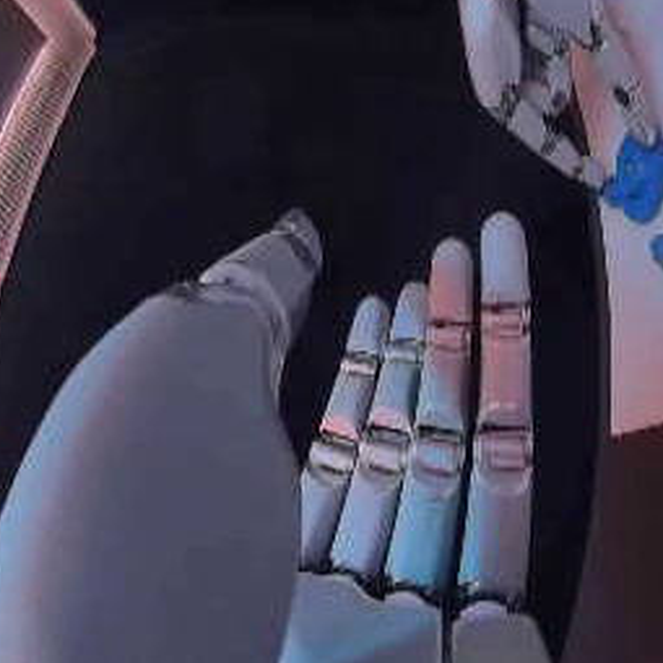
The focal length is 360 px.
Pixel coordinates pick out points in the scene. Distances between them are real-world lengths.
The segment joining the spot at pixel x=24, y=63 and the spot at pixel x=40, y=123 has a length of 32 centimeters.
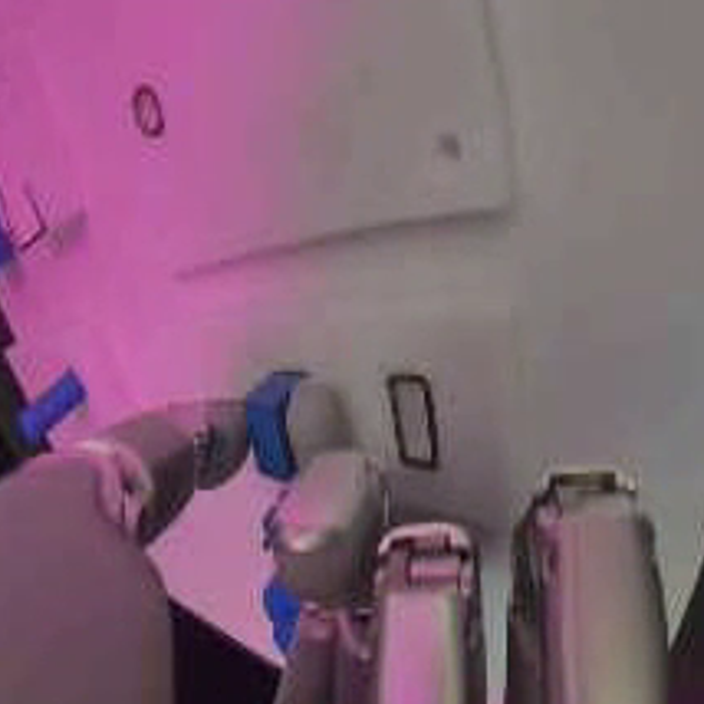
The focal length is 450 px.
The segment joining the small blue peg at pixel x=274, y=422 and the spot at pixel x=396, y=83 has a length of 8 centimeters.
